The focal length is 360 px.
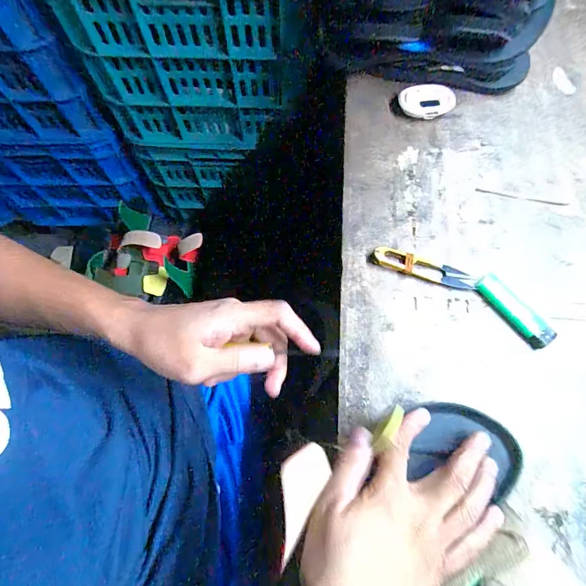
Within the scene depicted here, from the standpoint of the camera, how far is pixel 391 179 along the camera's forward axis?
0.40 metres

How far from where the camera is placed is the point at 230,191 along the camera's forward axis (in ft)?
2.60

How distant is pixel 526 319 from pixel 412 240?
0.420 feet

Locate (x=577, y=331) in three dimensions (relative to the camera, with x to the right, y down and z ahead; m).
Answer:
(0.270, 0.037, 0.343)

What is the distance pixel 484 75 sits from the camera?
0.41 m

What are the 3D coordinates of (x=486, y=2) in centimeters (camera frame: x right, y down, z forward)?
(18.6, -28.0, 34.8)

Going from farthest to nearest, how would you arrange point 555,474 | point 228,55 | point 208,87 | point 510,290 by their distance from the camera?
point 208,87 > point 228,55 > point 510,290 > point 555,474

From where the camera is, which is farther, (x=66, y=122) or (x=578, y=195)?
(x=66, y=122)

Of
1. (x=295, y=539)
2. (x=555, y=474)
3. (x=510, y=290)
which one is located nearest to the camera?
(x=295, y=539)

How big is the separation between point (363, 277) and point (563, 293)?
19.6 centimetres

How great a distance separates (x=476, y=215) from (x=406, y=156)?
100 mm

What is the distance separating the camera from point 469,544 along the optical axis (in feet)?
0.82

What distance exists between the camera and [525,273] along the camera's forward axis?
361 mm

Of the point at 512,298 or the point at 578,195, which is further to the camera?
the point at 578,195

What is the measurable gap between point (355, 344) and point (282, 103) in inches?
17.03

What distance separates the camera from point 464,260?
36.5 cm

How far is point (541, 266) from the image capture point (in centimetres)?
36.4

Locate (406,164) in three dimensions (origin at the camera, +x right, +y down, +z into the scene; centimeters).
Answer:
(12.6, -14.4, 40.3)

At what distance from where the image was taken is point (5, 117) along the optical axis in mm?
606

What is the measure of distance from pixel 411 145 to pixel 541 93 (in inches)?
6.93

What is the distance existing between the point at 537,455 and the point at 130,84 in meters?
0.69

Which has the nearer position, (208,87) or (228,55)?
(228,55)

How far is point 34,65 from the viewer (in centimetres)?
52.0
